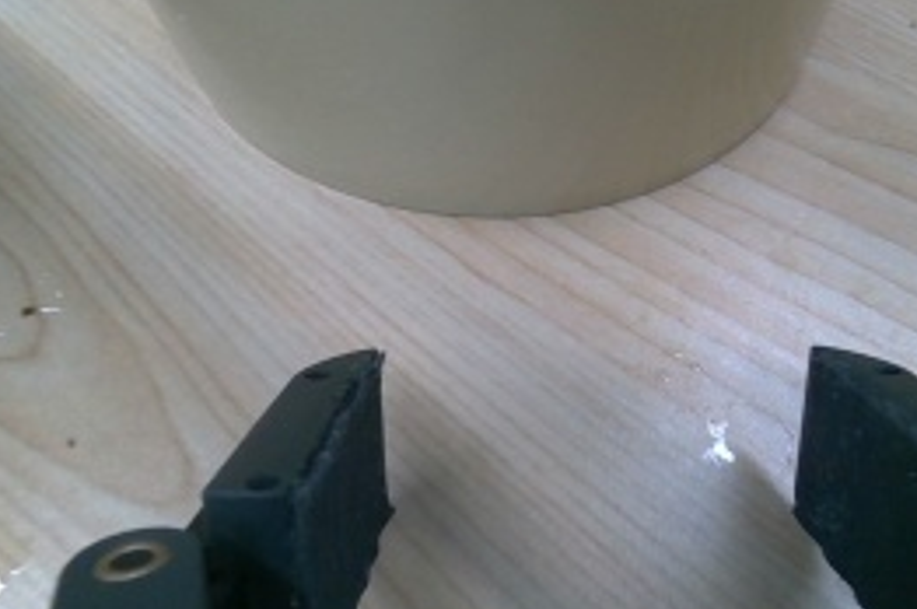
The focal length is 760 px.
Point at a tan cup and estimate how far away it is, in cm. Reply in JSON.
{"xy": [481, 71], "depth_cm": 10.4}
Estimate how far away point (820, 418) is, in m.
0.09
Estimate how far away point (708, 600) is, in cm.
10.4
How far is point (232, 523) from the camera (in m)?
0.06
